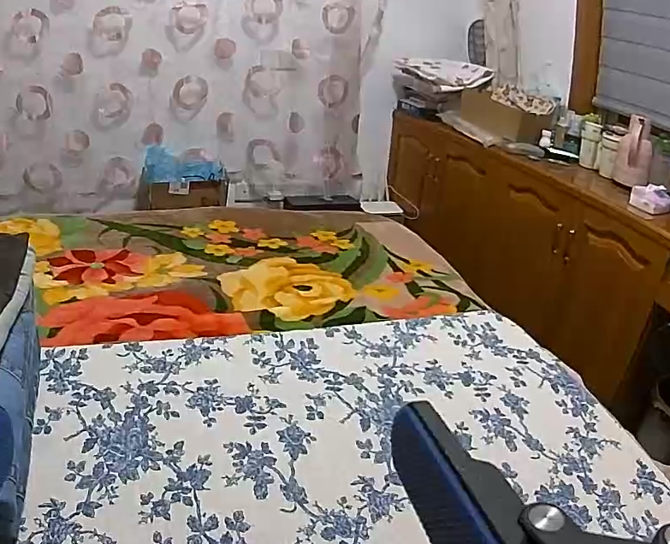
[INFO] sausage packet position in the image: Not found.
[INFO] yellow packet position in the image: Not in frame.
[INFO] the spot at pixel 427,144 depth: 2.18 m.
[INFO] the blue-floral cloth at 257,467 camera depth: 0.37 m.
